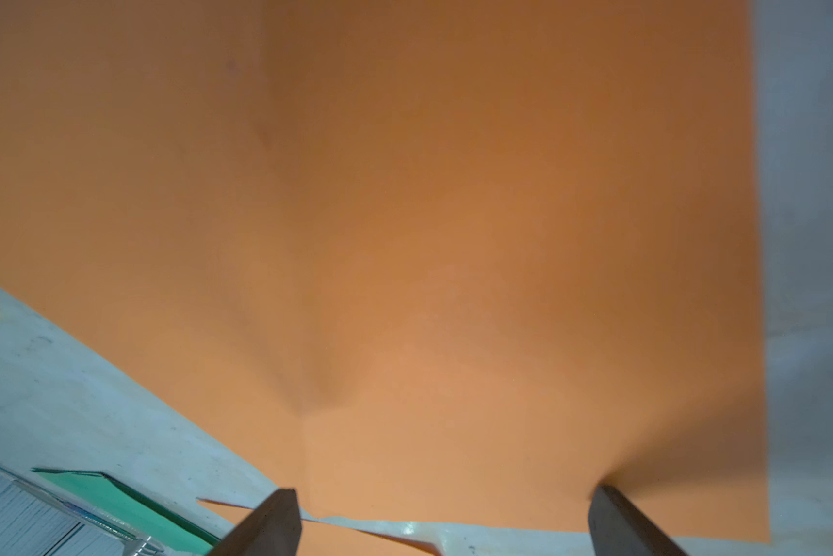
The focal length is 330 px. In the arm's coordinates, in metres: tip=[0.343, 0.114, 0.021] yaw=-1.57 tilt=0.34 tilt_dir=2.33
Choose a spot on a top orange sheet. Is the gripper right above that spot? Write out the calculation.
Top orange sheet: at (397, 227)
Going straight down, the gripper lands at: (458, 456)
Gap right in the image ≈ -0.013 m
Gap up in the image ≈ 0.072 m
Image right, in the arm's axes = (cos(yaw), sin(yaw)) = (cos(-1.57), sin(-1.57)) = (0.001, -1.000)
Image up, in the arm's axes = (-sin(yaw), cos(yaw)) = (1.000, 0.001)
Move = gap right * image right + gap up * image up = -0.013 * (0.001, -1.000) + 0.072 * (1.000, 0.001) = (0.072, 0.013) m
New position = tip + move = (0.343, 0.114) + (0.072, 0.013) = (0.415, 0.127) m
Distance to move = sqrt(0.072^2 + 0.013^2) = 0.073 m
Lined up (within 0.02 m)? 0.073 >= 0.02, so no
